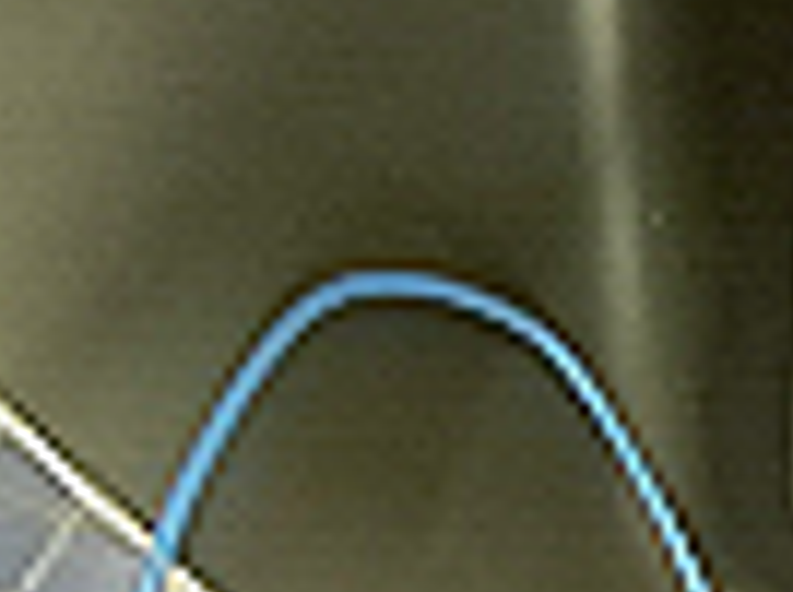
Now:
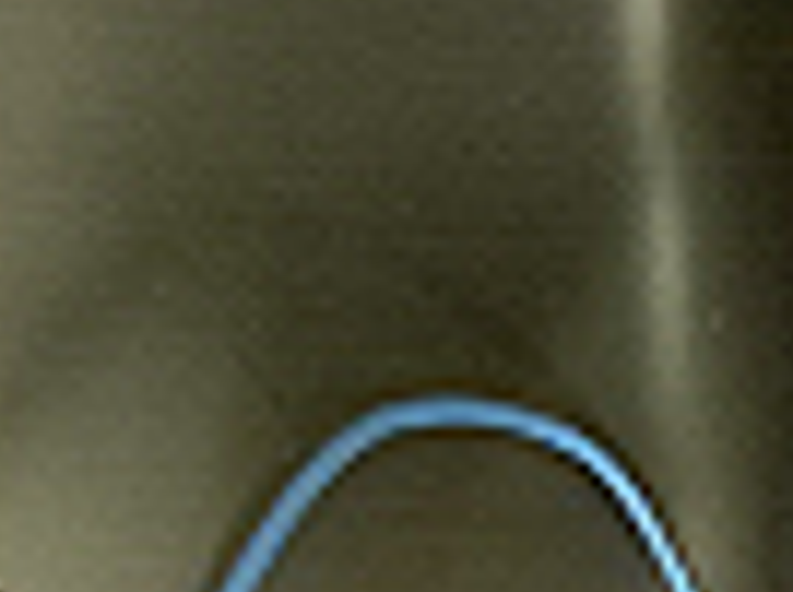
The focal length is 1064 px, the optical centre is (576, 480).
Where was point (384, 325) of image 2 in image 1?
[367, 208]
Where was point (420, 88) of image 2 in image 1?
[398, 1]
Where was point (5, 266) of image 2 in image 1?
[46, 141]
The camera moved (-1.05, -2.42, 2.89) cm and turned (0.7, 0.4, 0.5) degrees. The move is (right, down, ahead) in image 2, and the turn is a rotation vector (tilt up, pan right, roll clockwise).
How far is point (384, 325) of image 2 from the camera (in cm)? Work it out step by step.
Same point in image 1: (367, 208)
Lens distortion: small
Corrected for the turn = (367, 208) rotated by (-0.7, -0.4, -0.5) degrees = (358, 223)
Shift in y = 223 - 325 = -102 px
Pixels from centre = 223 - 480 = -257 px
Depth = (focal length * move down - pixels from centre * move ahead) / shift = (1064 * (-2.42) - (-257) * 2.89) / (-102) = (-2574.88 - (-742.73)) / (-102) = -1832.15 / (-102) = 18.0 cm
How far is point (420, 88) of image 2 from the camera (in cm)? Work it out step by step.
Same point in image 1: (398, 1)
Lens distortion: small
Corrected for the turn = (398, 1) rotated by (-0.7, -0.4, -0.5) degrees = (387, 18)
Shift in y = 18 - 88 = -70 px
Pixels from centre = 18 - 480 = -462 px
Depth = (focal length * move down - pixels from centre * move ahead) / shift = (1064 * (-2.42) - (-462) * 2.89) / (-70) = (-2574.88 - (-1335.18)) / (-70) = -1239.7 / (-70) = 17.7 cm
